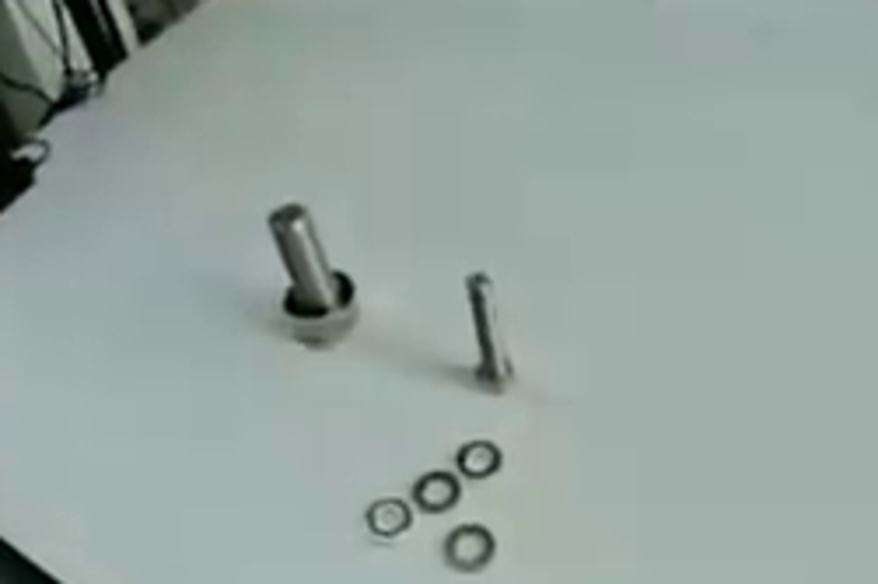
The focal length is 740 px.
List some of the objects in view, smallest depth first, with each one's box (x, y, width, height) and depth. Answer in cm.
metal washer: [441, 525, 56, 49], 27.2 cm
metal washer: [409, 469, 53, 45], 29.1 cm
metal bolt: [269, 203, 70, 112], 31.1 cm
metal bolt: [465, 273, 49, 119], 31.5 cm

